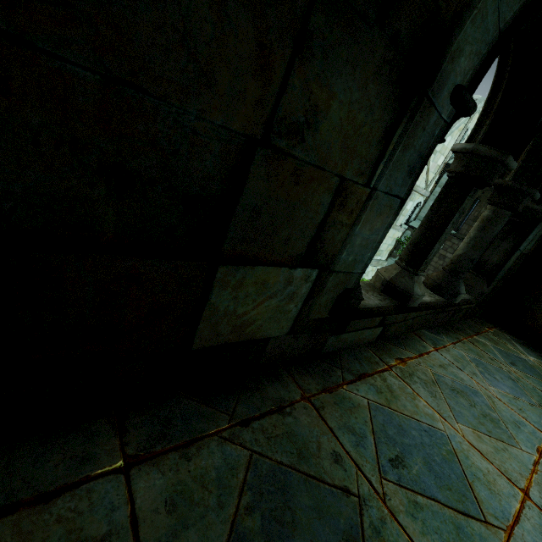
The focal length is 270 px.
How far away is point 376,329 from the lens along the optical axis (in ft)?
7.02

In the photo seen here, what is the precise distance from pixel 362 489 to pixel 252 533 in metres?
0.51

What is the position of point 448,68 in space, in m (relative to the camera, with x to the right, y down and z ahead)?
(0.69, -0.78, 1.05)

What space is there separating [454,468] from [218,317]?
4.73 feet

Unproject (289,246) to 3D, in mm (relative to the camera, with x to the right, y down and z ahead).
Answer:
(75, -102, 1110)

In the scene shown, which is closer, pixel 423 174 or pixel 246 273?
pixel 246 273

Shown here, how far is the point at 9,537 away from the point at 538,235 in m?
4.94

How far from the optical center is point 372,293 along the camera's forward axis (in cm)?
212

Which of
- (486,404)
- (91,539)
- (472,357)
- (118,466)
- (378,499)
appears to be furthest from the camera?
(472,357)

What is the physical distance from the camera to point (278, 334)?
142 centimetres

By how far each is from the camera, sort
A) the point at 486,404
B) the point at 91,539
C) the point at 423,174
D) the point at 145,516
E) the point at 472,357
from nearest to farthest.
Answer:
the point at 91,539 → the point at 145,516 → the point at 486,404 → the point at 472,357 → the point at 423,174

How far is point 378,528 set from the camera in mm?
1011

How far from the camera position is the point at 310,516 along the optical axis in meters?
0.96

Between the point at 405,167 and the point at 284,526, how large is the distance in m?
1.48

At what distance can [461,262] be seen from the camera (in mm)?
2715

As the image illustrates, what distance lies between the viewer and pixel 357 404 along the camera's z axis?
5.05 ft

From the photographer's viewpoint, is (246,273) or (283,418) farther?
(283,418)

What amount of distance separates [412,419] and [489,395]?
42.5 inches

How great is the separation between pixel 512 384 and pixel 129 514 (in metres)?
3.15

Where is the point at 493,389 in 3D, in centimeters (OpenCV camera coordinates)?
(186, 100, 227)

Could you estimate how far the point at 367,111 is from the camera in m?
0.96

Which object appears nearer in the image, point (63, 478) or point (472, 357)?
point (63, 478)

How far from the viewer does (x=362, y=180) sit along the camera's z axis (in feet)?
3.72
